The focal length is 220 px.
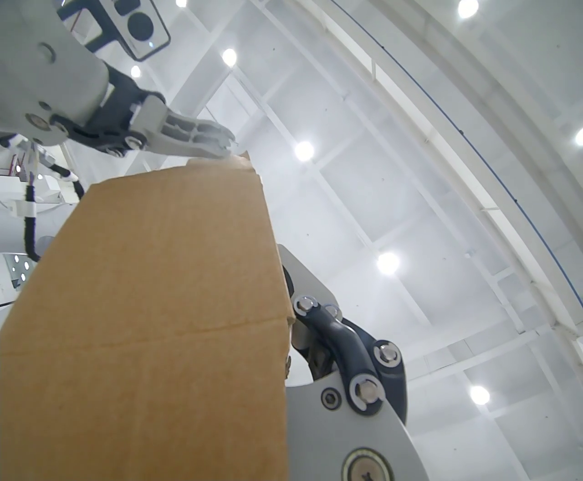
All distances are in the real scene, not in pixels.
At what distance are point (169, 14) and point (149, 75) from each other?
1.55 m

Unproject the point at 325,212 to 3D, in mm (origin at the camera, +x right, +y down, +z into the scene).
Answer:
(1087, -875, 5710)

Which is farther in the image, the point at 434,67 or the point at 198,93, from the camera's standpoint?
the point at 198,93

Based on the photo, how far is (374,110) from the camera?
459.4cm

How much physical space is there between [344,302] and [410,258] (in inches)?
81.78

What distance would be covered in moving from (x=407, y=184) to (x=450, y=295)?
2.79 m

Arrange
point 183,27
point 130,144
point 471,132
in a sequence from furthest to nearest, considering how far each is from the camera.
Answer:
point 183,27 > point 471,132 > point 130,144

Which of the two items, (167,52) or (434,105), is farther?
(167,52)

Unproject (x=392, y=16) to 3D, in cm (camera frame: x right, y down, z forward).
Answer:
(208.7, -442.1, 380.6)

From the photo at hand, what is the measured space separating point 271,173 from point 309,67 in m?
2.53

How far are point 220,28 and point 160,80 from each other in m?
2.06

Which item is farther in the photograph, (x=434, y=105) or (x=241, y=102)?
(x=241, y=102)

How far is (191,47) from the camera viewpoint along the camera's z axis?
5169mm

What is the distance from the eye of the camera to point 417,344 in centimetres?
535.4

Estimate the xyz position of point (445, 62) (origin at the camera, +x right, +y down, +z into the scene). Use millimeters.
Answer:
(2996, -3410, 3715)

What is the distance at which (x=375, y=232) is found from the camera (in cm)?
527.4

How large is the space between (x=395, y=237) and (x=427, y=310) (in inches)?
79.11

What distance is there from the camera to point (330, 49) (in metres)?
4.50

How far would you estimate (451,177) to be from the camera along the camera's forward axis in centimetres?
439.4

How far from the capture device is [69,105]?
0.09 m

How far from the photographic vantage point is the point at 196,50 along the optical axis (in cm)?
516.7

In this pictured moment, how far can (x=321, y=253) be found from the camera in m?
6.02

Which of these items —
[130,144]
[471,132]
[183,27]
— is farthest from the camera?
[183,27]
